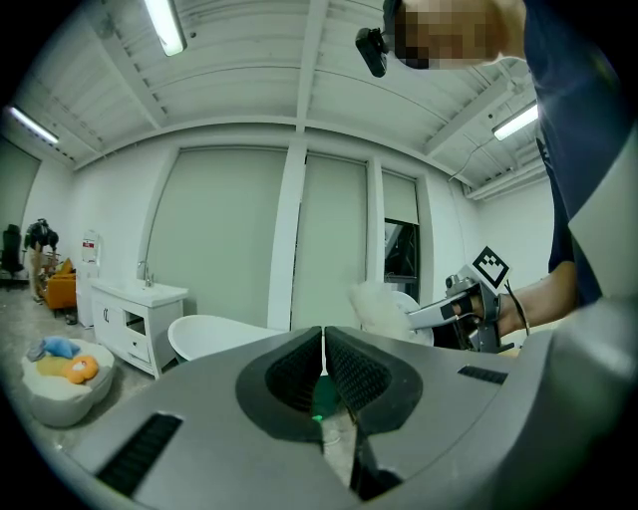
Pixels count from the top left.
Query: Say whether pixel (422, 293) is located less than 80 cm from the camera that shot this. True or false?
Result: False.
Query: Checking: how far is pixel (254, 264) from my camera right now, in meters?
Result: The depth is 1.408 m.
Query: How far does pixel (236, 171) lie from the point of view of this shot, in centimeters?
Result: I'd say 146.9 cm.
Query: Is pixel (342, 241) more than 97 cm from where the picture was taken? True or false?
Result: True.
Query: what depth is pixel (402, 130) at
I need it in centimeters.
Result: 143.6 cm, roughly.
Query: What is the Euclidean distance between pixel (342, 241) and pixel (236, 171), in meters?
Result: Straight line: 1.448 m.
